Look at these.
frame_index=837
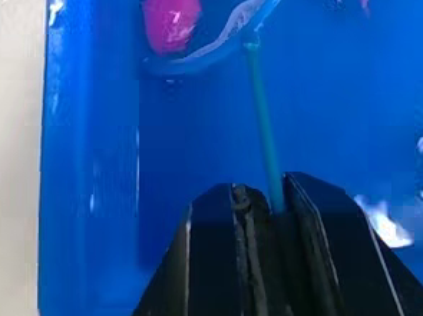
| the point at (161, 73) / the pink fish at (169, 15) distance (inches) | 0.7 |
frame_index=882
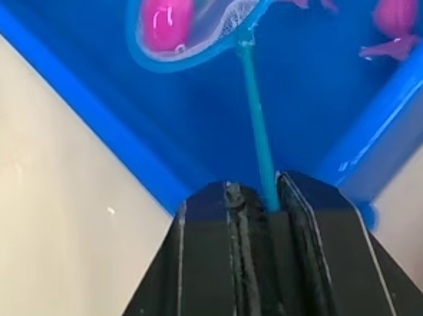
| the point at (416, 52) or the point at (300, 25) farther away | point at (300, 25) |
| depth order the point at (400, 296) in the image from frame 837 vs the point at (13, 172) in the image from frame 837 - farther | point at (13, 172) in the image from frame 837 |
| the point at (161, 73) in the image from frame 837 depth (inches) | 6.6 |
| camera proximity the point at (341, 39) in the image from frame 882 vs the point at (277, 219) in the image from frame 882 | point at (277, 219) in the image from frame 882 |
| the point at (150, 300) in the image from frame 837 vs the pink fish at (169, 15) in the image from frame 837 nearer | point at (150, 300) in the image from frame 837 |
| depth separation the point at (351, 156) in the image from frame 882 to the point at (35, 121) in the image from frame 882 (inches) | 7.1 |
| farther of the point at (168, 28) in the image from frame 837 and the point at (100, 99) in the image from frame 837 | point at (168, 28) in the image from frame 837 |
